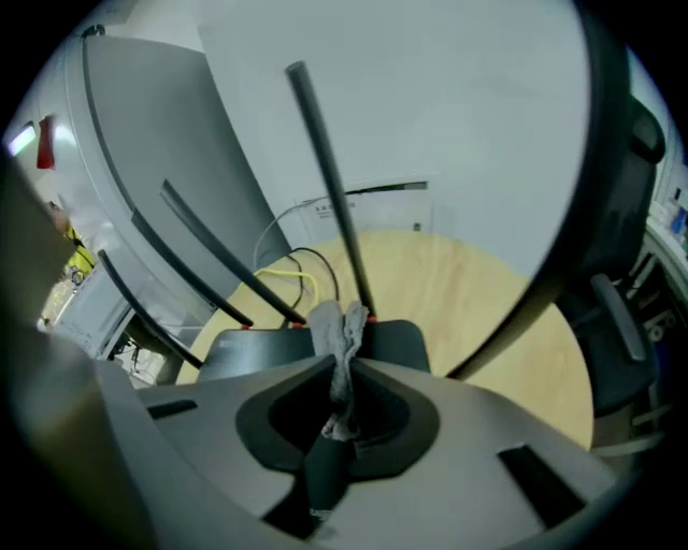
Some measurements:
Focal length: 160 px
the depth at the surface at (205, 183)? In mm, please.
342

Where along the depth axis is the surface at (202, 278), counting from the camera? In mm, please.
323

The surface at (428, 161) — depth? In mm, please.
257

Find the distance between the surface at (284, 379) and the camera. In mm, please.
68

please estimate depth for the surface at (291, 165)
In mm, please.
331

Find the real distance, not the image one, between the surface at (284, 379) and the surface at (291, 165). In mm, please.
411

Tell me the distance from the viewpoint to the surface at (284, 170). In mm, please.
341

